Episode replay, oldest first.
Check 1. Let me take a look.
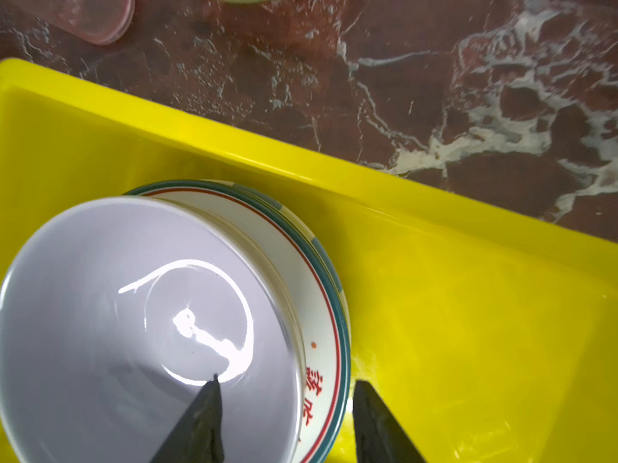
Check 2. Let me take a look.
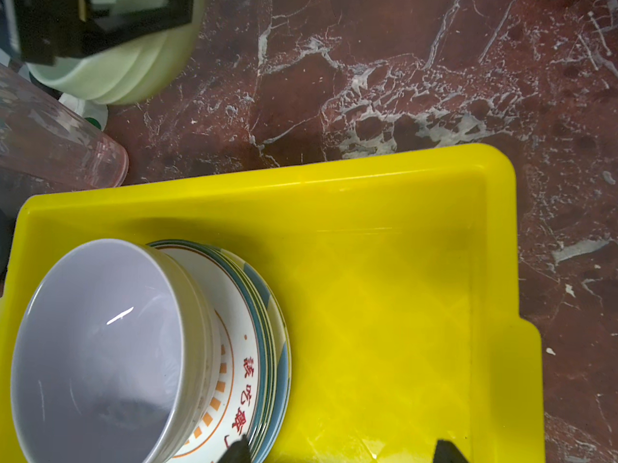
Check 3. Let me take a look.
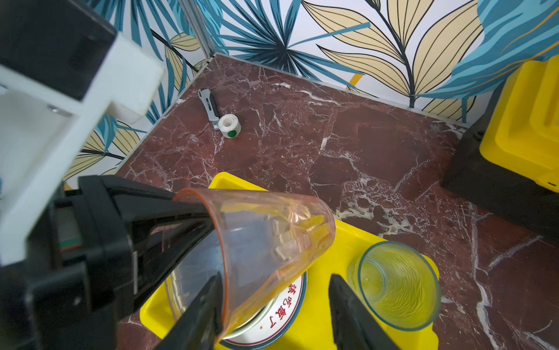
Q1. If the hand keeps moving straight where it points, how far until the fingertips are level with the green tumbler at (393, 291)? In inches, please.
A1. around 5.0 inches

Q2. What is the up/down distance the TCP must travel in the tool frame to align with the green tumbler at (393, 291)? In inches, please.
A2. 7.9 inches down

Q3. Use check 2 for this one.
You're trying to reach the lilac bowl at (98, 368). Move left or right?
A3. left

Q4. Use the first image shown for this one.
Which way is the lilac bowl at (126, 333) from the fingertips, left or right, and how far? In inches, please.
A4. 3.8 inches to the left

